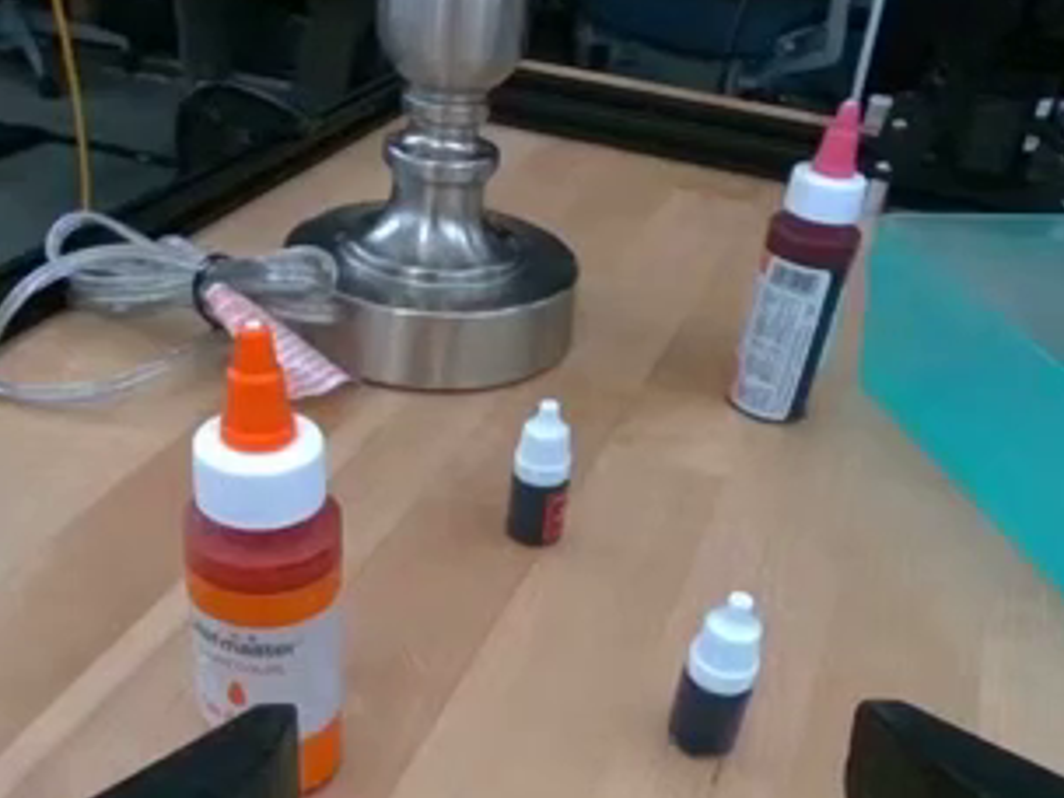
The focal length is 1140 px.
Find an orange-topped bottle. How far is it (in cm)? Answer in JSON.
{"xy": [257, 516], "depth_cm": 23.3}
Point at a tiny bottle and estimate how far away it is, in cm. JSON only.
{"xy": [547, 439], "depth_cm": 35.8}
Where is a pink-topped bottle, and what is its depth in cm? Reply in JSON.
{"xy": [817, 222], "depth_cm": 40.6}
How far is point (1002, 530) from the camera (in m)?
0.408
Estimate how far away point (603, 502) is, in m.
0.403
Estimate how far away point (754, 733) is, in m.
0.317
